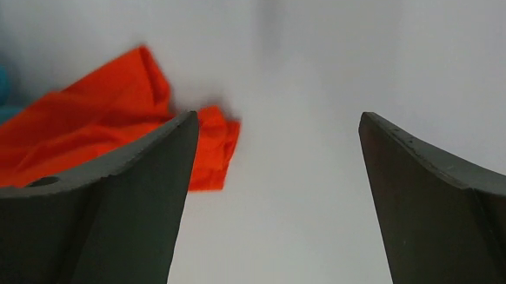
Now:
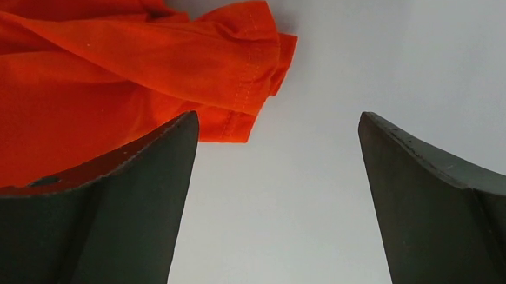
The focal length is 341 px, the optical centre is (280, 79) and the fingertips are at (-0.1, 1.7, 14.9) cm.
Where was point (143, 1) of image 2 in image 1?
[157, 113]
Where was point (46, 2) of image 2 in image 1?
[111, 120]
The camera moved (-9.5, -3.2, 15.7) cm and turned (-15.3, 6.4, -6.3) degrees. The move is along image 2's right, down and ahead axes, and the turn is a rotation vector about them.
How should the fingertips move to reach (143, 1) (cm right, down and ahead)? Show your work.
Match in image 1: (157, 113)
Lens distortion: small
Corrected for the turn = (157, 113) rotated by (15.3, -6.4, 6.3) degrees = (112, 4)
Shift in x = 112 - 143 = -31 px
Pixels from centre = 112 - 280 = -168 px
Depth = (focal length * move right - pixels from centre * move ahead) / shift = (341 * (-9.5) - (-168) * 15.7) / (-31) = (-3239.5 - (-2637.6)) / (-31) = -601.9 / (-31) = 19.4 cm
Right of the camera = (x - centre x) * depth / focal length = (143 - 280) * 19.4 / 341 = -7.8 cm
Down from the camera = (y - centre y) * depth / focal length = (1 - 79) * 19.4 / 341 = -4.4 cm
From the fingertips = (right, down, depth) - fingertips = (-7.8, -4.4, 19.4) - (-0.1, 1.7, 14.9) = (-7.7, -6.1, 4.5) cm
Between the fingers? no
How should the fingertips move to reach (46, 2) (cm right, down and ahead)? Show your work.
Match in image 1: (111, 120)
Lens distortion: small, but the point shifts too little to triangulate reliably
Depth: about 18.8 cm
Right of the camera: about -13.1 cm
Down from the camera: about -4.3 cm
From the fingertips = (right, down, depth) - fingertips = (-13.1, -4.3, 18.8) - (-0.1, 1.7, 14.9) = (-13.0, -6.0, 3.9) cm
Between the fingers? no
